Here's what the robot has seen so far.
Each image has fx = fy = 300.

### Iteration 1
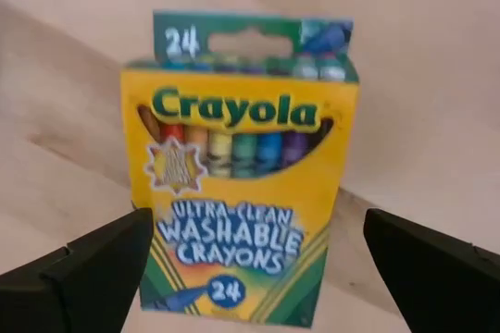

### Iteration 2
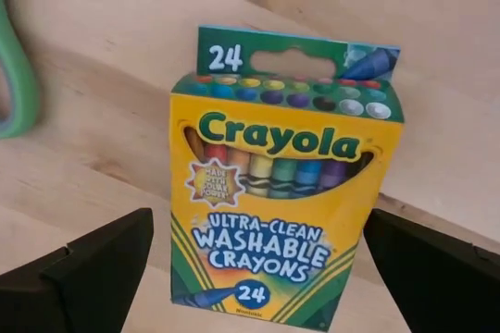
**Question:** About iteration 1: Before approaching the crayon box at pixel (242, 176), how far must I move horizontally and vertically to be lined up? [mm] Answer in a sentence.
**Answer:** To point right at the crayon box at pixel (242, 176), I need to shift 10 mm to the left and 13 mm up.


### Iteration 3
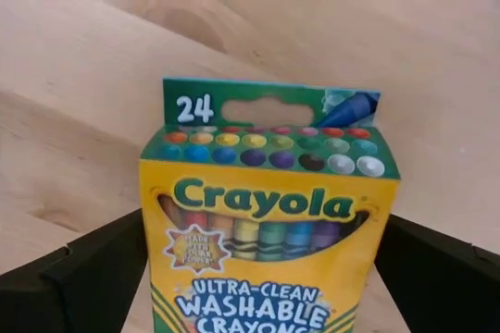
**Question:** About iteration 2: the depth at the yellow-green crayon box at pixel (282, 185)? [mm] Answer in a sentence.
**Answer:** The range from the camera to the yellow-green crayon box at pixel (282, 185) is 94 mm.

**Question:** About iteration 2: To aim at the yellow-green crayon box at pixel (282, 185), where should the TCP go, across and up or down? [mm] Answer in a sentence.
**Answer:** To center the yellow-green crayon box at pixel (282, 185) on the tool axis, the gripper moves 3 mm to the right and 17 mm up.

